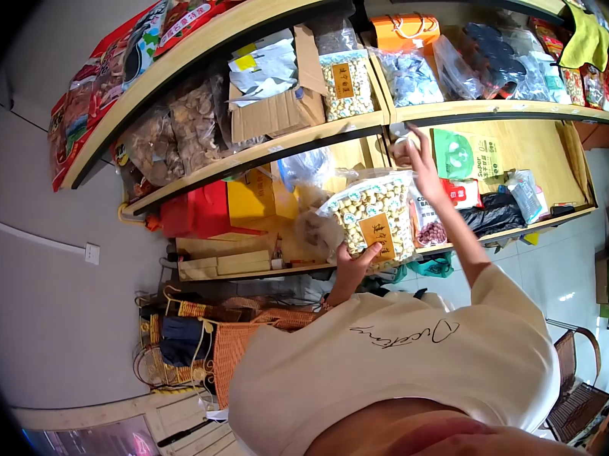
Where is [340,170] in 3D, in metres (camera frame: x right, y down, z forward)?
(0.145, -0.233, 0.924)

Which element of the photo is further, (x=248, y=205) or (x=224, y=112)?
(x=248, y=205)

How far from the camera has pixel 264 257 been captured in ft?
3.39

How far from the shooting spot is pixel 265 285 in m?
1.67

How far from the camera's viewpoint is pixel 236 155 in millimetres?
662

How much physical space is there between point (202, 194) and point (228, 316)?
616 millimetres

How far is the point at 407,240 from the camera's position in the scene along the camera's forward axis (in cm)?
39.3

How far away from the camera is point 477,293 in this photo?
331mm

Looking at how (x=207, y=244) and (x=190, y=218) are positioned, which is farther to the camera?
(x=207, y=244)

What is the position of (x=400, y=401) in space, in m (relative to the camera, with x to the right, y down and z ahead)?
(0.084, 0.158, 0.155)

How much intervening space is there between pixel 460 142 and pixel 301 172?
0.69m

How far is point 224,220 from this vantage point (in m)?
0.84

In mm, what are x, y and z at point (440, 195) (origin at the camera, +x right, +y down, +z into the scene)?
(233, -57, 350)

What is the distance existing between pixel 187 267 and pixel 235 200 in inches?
23.70

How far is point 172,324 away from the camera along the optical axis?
80.5cm

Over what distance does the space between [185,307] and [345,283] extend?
78.2 centimetres

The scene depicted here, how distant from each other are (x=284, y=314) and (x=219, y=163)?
0.63 metres

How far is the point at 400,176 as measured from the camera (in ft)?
1.11

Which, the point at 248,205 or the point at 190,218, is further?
the point at 190,218

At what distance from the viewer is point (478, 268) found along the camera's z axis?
33.9cm

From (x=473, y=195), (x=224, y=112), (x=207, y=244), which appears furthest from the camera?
(x=207, y=244)

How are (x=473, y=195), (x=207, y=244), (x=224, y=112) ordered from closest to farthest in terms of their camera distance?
1. (x=224, y=112)
2. (x=473, y=195)
3. (x=207, y=244)

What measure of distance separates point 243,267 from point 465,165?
42.79 inches
